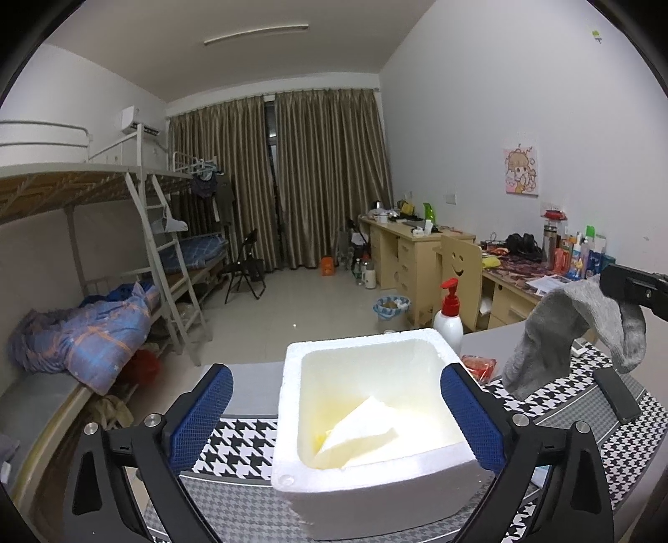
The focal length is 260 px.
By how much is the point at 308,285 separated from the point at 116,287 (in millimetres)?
2191

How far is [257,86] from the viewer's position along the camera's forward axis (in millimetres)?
2808

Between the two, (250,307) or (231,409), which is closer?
(231,409)

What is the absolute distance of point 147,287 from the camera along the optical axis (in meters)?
1.450

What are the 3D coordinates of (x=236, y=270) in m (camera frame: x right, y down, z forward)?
(-1.222, -0.257, 2.991)

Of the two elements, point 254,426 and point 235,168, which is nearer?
point 254,426

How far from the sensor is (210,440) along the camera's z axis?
31.4 cm

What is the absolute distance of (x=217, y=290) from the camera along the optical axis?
3187 millimetres

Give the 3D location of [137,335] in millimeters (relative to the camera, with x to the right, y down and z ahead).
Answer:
(-1033, 230, 1037)

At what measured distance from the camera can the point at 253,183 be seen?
3.329 metres

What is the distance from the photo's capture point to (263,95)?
288.1 cm

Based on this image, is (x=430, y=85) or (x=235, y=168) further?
(x=235, y=168)

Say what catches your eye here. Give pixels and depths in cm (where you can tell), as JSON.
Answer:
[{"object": "black phone", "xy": [616, 394]}, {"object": "red packet", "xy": [480, 364], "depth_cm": 40.9}, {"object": "white foam box", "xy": [375, 493], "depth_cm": 12.6}, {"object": "folded white paper towel", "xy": [359, 434], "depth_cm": 25.9}, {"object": "grey sock", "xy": [559, 330]}]

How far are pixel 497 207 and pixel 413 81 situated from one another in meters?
1.895

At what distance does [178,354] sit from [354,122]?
365.4cm

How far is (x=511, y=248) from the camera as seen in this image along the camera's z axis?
118.3 centimetres

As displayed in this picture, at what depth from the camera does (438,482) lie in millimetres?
130

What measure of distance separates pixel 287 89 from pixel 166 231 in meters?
2.889
